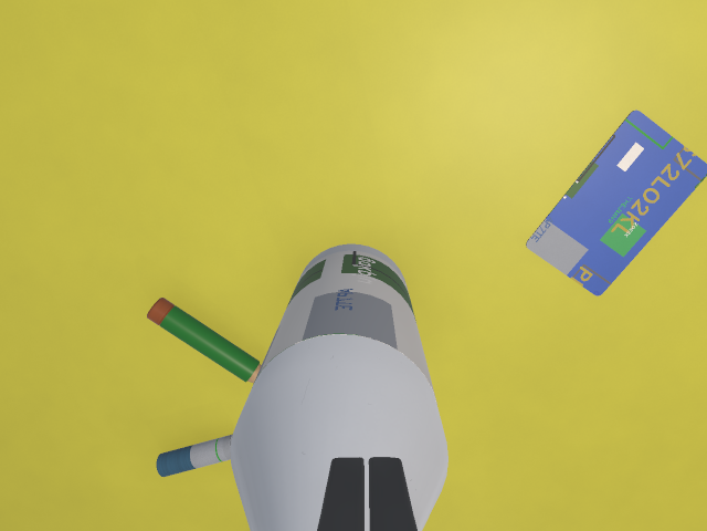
In the left-right direction, the battery is displaced from the claw by 103 millimetres to the left.
The forward offset of the marker from the gripper's fingertips along the gripper's pointing direction is 160 millimetres.
The fingertips would draw level with the battery after a forward move of 163 millimetres.
For the fingers to line up with the bottle, the hand should shift 7 millimetres to the left.
Compared with the fingertips, the marker sits off to the side by 90 millimetres to the left.
In the photo, the card is found to the right of the gripper.
The left-right offset of the spot at (320,39) with respect to the end effector is 22 millimetres to the left.
